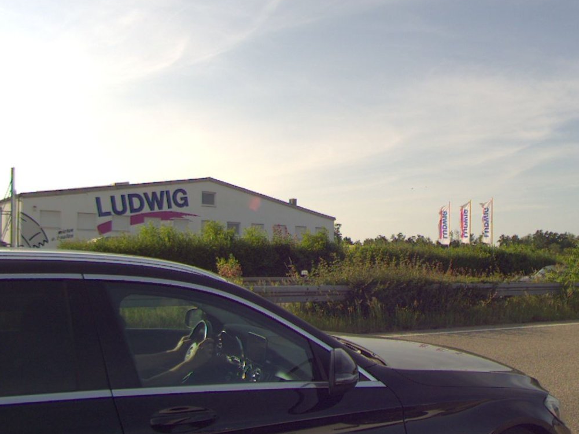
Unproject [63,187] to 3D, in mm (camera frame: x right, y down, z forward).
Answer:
(-16915, -2071, 44918)

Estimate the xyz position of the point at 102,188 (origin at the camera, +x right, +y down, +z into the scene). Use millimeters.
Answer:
(-14683, -2135, 46779)

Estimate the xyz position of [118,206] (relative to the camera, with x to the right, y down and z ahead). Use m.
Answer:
(-13.65, -0.73, 47.43)

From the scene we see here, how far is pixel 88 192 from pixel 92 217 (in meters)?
1.81

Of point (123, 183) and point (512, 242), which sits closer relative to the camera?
point (512, 242)

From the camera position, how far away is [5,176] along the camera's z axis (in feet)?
62.0

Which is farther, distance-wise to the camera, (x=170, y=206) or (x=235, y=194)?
(x=235, y=194)

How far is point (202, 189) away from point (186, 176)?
15.7 ft

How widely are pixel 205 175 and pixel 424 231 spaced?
23875 mm

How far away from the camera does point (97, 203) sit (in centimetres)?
4642

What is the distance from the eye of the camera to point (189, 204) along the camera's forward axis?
168 feet

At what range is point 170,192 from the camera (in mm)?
50268

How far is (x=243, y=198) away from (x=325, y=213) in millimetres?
10235

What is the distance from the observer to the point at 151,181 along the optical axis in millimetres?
49223

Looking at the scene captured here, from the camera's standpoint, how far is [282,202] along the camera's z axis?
5739 cm

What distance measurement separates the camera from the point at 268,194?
2217 inches

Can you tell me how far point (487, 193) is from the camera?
50626mm

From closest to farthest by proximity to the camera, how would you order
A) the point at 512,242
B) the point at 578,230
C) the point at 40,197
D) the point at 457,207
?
the point at 578,230 < the point at 512,242 < the point at 40,197 < the point at 457,207

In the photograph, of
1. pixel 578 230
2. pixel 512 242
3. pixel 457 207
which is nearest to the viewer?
pixel 578 230

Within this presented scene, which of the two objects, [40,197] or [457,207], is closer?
[40,197]

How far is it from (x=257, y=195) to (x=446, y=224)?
1863cm

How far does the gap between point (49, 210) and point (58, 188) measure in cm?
171

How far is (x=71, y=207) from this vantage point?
45246mm
